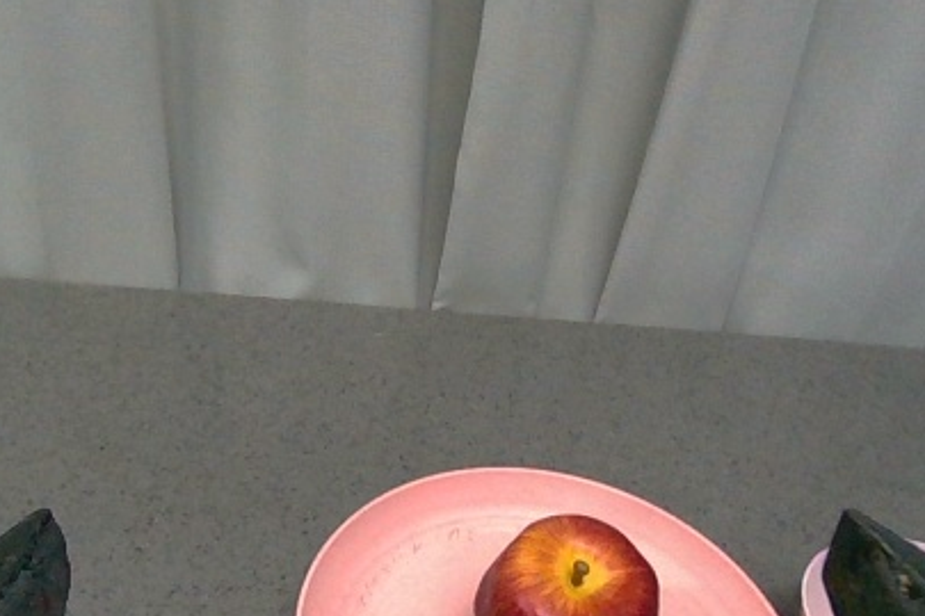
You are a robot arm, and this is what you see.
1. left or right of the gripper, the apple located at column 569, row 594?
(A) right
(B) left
A
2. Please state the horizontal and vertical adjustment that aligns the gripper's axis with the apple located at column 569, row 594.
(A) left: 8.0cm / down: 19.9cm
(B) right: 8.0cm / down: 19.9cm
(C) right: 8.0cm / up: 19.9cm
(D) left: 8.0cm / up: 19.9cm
B
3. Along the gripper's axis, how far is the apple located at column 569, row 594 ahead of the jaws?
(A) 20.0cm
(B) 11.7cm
A
